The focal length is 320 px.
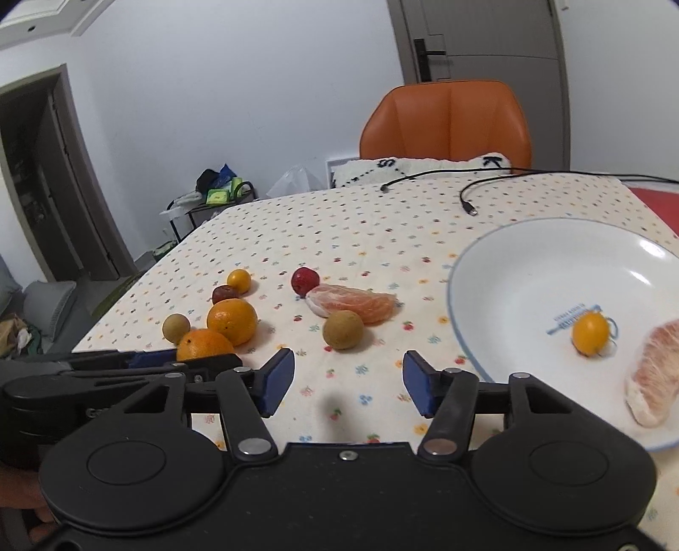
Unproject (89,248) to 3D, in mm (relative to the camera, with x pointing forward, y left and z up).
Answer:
(2240, 2459, 302)

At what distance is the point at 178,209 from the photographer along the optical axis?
1.79 meters

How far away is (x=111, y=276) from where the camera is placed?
235.8 centimetres

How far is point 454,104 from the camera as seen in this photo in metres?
0.73

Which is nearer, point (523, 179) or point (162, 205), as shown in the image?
point (523, 179)

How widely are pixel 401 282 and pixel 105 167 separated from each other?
286.6 cm

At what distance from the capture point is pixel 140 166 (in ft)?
6.46

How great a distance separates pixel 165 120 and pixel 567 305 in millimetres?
2377

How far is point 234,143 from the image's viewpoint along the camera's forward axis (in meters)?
1.75

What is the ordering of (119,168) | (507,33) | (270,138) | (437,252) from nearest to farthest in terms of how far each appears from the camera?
1. (437,252)
2. (507,33)
3. (270,138)
4. (119,168)

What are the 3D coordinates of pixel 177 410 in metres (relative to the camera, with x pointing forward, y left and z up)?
(0.066, 0.043, -0.033)

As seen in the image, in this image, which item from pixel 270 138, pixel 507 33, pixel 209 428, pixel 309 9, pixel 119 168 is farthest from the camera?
pixel 119 168

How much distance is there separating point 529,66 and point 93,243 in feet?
11.48

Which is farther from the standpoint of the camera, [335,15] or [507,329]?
[335,15]

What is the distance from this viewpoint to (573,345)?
160mm

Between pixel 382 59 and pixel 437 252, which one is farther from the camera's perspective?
pixel 382 59

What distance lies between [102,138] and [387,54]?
2347 millimetres

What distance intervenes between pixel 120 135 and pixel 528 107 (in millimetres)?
2806

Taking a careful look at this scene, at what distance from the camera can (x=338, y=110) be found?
5.041 feet

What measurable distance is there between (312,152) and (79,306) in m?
1.54

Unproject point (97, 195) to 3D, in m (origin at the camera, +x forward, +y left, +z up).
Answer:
(1.934, 2.081, 0.702)

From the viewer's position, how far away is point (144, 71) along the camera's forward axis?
1500mm

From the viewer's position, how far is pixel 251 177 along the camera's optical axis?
187.1cm
